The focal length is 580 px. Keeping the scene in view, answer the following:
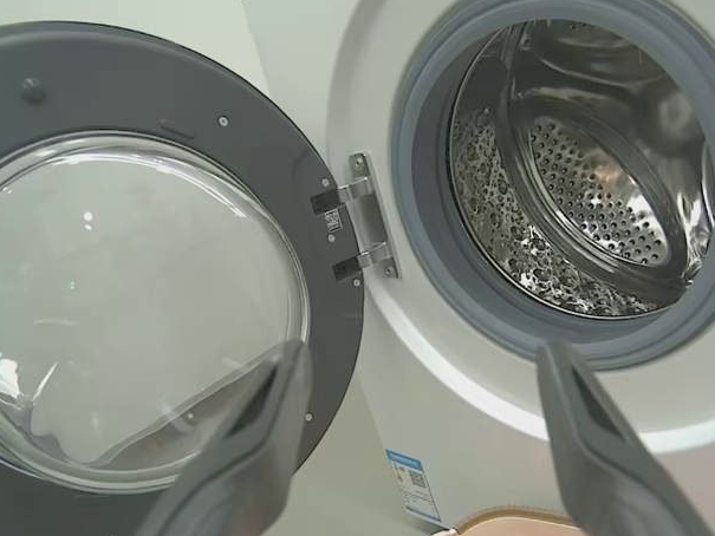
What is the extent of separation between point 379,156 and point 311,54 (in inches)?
4.46

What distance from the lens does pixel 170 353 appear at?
0.515 m

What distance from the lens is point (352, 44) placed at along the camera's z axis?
0.554 m

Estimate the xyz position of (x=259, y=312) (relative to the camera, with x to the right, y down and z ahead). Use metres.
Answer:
(-0.093, 0.043, 0.555)

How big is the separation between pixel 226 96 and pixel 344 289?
0.690 ft

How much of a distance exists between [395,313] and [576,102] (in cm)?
39.4

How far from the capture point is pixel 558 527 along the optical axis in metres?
0.545

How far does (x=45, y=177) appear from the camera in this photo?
46.3cm

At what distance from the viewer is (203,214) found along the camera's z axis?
52.4 centimetres

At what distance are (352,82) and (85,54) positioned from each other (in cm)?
22.6

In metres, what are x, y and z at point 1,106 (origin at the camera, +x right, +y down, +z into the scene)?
(-0.248, -0.111, 0.438)

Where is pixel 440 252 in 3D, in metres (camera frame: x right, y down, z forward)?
(0.082, -0.016, 0.587)

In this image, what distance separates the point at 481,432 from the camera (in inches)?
24.03

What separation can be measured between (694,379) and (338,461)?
0.766 metres

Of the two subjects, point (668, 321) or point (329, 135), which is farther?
point (329, 135)

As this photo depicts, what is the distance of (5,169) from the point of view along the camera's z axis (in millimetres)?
447

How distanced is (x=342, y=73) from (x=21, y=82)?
0.261m

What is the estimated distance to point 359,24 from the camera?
541 mm

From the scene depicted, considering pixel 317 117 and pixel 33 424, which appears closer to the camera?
pixel 33 424

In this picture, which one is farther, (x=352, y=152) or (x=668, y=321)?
(x=352, y=152)

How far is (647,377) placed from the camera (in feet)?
1.576
